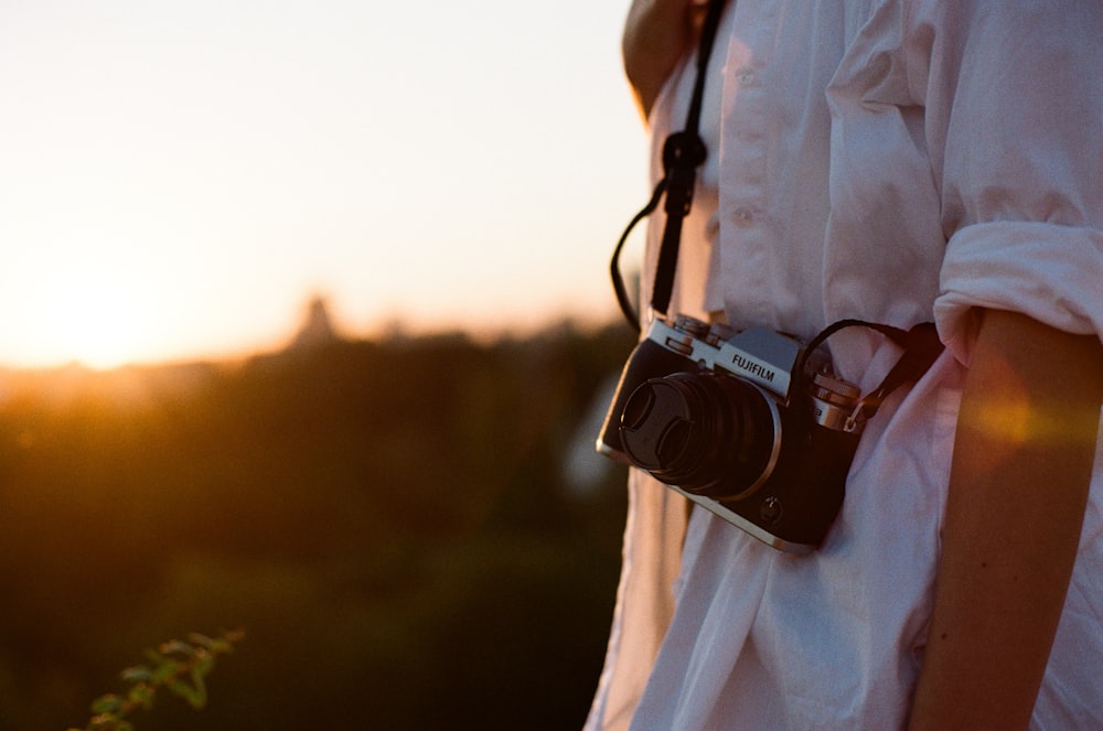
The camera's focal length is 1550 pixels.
<question>What's the camera's distance to the camera at pixel (x=738, y=427)?
[A] 22 cm [B] 68 cm [C] 120 cm [D] 38 cm</question>
<answer>B</answer>
<question>Where along the depth axis is the camera lens, counting from the camera?
[A] 38 cm [B] 68 cm</question>
<answer>B</answer>
<question>i need the depth for the point at (x=899, y=175)
[A] 20 cm [B] 36 cm [C] 64 cm [D] 114 cm</question>
<answer>C</answer>
<question>Find the distance between the point at (x=806, y=287) and the camera.
[A] 71 cm [B] 37 cm</question>
<answer>A</answer>
<question>How far would I have to move to get from the camera lens at pixel (x=702, y=432) to the point at (x=899, y=175) in a straight line?
[A] 8 cm [B] 4 cm [C] 14 cm</question>
<answer>C</answer>
<question>What depth would a depth sensor at the camera report for the point at (x=758, y=368)?
[A] 270 cm [B] 137 cm [C] 70 cm [D] 36 cm</question>
<answer>C</answer>
